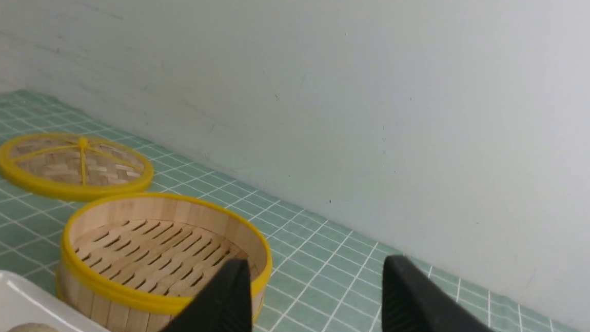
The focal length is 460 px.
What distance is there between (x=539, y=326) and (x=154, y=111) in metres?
0.794

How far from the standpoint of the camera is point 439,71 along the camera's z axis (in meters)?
0.720

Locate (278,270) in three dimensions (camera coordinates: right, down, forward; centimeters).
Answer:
(-2.2, 14.6, 64.6)

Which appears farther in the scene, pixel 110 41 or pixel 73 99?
pixel 73 99

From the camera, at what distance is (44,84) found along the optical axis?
3.534ft

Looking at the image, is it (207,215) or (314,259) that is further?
(314,259)

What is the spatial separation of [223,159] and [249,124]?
0.096m

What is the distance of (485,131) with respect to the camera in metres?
0.714

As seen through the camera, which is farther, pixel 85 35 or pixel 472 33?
pixel 85 35

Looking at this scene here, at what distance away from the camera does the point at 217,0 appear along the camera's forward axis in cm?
84.0

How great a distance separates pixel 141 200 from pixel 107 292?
0.204 m

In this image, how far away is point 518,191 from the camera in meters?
0.714

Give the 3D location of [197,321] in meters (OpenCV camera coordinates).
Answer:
(-0.018, 0.028, 0.085)

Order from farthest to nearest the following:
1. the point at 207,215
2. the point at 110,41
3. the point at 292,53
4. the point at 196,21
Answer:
1. the point at 110,41
2. the point at 196,21
3. the point at 292,53
4. the point at 207,215

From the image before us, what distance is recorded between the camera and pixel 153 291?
47.8 cm

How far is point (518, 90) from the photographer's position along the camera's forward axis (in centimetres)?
68.2

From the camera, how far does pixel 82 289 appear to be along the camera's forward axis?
0.424m

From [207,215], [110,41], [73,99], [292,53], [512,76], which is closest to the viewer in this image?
[207,215]

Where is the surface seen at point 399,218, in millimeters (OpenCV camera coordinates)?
(180, 91, 803)

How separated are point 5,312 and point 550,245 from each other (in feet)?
2.344

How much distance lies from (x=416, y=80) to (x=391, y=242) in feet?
0.927

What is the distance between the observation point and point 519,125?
69.3 cm

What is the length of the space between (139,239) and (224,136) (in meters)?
0.384
